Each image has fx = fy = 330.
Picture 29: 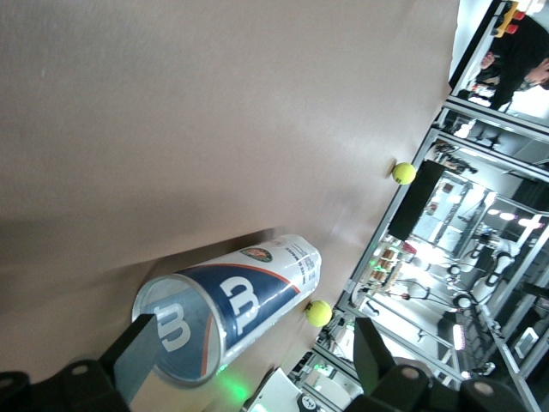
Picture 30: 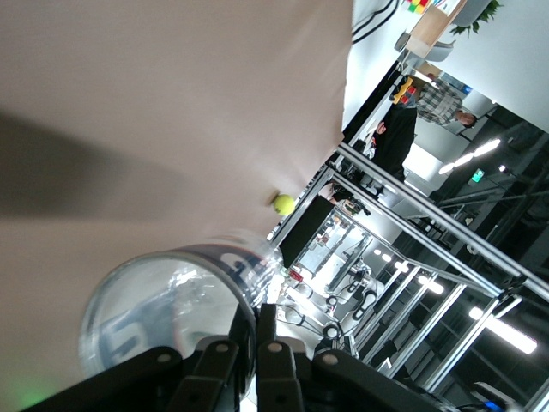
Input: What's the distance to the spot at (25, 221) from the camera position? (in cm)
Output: 25.9
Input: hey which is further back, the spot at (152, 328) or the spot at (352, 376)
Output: spot at (152, 328)
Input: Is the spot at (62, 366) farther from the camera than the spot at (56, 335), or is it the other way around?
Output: spot at (62, 366)
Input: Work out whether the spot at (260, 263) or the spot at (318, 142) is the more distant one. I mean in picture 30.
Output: spot at (318, 142)
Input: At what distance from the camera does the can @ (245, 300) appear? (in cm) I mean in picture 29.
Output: 22.7
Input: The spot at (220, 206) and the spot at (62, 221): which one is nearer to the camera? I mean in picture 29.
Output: spot at (62, 221)
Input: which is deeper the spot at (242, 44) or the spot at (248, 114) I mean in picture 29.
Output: spot at (248, 114)
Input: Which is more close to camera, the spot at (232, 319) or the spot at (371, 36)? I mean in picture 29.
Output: spot at (232, 319)
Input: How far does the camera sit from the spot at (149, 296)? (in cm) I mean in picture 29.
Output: 22.0
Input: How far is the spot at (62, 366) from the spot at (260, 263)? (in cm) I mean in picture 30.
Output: 48.3
